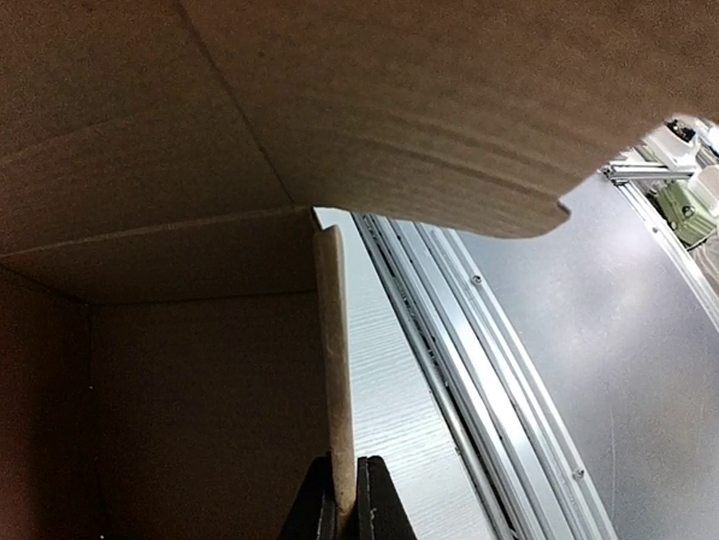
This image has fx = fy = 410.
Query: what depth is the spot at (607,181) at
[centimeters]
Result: 68.1 cm
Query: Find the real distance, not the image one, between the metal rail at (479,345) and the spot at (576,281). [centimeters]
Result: 19.5 cm
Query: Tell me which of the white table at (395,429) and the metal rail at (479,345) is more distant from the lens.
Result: The metal rail
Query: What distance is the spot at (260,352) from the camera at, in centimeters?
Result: 14.3 cm
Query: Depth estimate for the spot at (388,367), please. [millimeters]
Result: 392 mm
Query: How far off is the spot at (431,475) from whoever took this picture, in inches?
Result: 13.2 in
